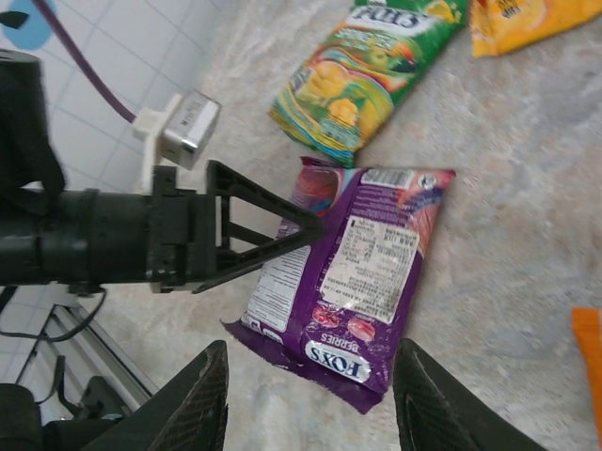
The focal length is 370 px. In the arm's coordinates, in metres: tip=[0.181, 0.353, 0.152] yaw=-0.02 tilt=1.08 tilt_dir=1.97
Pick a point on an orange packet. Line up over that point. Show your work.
Orange packet: pixel (504, 25)
Going straight down, the gripper lands at: (473, 388)
Offset right in the picture ≈ 0.070 m
Offset up in the picture ≈ 0.213 m
Picture right, in the arm's axes = (cos(yaw), sin(yaw)) = (cos(-0.02), sin(-0.02)) = (1.000, -0.020)
Picture up, in the arm's axes = (-sin(yaw), cos(yaw)) = (0.020, 1.000)
Move = offset right × picture right + offset up × picture up = 0.070 × (1.000, -0.020) + 0.213 × (0.020, 1.000) = (0.074, 0.212) m
New position = tip + move = (0.181, 0.353) + (0.074, 0.212) = (0.255, 0.565) m
Length of the move = √(0.074² + 0.212²) = 0.225 m
Lined up to begin with (within 0.02 m)? 0.225 ≥ 0.02, so no
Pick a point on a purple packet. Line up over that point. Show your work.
Purple packet: pixel (324, 318)
Going straight down, the gripper lands at: (473, 388)
Offset right in the picture ≈ -0.075 m
Offset up in the picture ≈ 0.044 m
Picture right, in the arm's axes = (cos(yaw), sin(yaw)) = (cos(-0.02), sin(-0.02)) = (1.000, -0.020)
Picture up, in the arm's axes = (-sin(yaw), cos(yaw)) = (0.020, 1.000)
Move = offset right × picture right + offset up × picture up = -0.075 × (1.000, -0.020) + 0.044 × (0.020, 1.000) = (-0.074, 0.045) m
New position = tip + move = (0.181, 0.353) + (-0.074, 0.045) = (0.107, 0.398) m
Length of the move = √((-0.074)² + 0.045²) = 0.087 m
Lined up to begin with (within 0.02 m)? 0.087 ≥ 0.02, so no
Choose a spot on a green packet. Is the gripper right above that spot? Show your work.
Green packet: pixel (335, 102)
Going straight down, the gripper lands at: (473, 388)
Offset right in the picture ≈ -0.054 m
Offset up in the picture ≈ 0.213 m
Picture right, in the arm's axes = (cos(yaw), sin(yaw)) = (cos(-0.02), sin(-0.02)) = (1.000, -0.020)
Picture up, in the arm's axes = (-sin(yaw), cos(yaw)) = (0.020, 1.000)
Move = offset right × picture right + offset up × picture up = -0.054 × (1.000, -0.020) + 0.213 × (0.020, 1.000) = (-0.050, 0.214) m
New position = tip + move = (0.181, 0.353) + (-0.050, 0.214) = (0.131, 0.567) m
Length of the move = √((-0.050)² + 0.214²) = 0.220 m
Lined up (within 0.02 m)? 0.220 ≥ 0.02, so no
